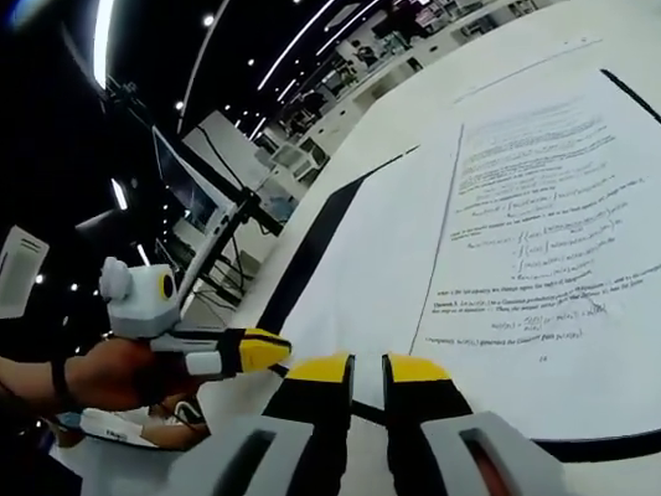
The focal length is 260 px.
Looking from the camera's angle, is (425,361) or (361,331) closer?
(425,361)

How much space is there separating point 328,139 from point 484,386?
2.905m

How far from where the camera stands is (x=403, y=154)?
0.353 metres

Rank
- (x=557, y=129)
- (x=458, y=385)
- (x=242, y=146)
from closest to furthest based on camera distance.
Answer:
1. (x=458, y=385)
2. (x=557, y=129)
3. (x=242, y=146)

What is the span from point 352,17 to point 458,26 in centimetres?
428.3

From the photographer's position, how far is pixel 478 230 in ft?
0.485

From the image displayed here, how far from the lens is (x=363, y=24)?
4090 millimetres

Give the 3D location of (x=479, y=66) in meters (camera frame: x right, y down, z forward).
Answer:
(0.286, -0.368, 0.368)

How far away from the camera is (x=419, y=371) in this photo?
94mm

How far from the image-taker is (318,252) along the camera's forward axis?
358 mm

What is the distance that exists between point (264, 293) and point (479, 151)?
1.239ft

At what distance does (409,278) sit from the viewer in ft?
0.573

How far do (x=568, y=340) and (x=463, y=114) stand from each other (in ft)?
1.051

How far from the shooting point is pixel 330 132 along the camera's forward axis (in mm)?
2613

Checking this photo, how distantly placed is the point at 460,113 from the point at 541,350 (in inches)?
13.12

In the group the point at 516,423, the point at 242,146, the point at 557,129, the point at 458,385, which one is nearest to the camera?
the point at 516,423

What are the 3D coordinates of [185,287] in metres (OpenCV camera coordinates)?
(-0.280, 0.075, 0.444)

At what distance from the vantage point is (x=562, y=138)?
120 millimetres

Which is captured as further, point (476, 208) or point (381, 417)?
point (476, 208)

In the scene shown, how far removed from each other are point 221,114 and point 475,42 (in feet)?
16.249

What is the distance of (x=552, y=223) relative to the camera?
10.2cm

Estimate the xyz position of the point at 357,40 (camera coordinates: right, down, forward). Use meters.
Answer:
(0.429, -4.399, 4.264)

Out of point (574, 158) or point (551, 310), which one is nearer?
point (551, 310)
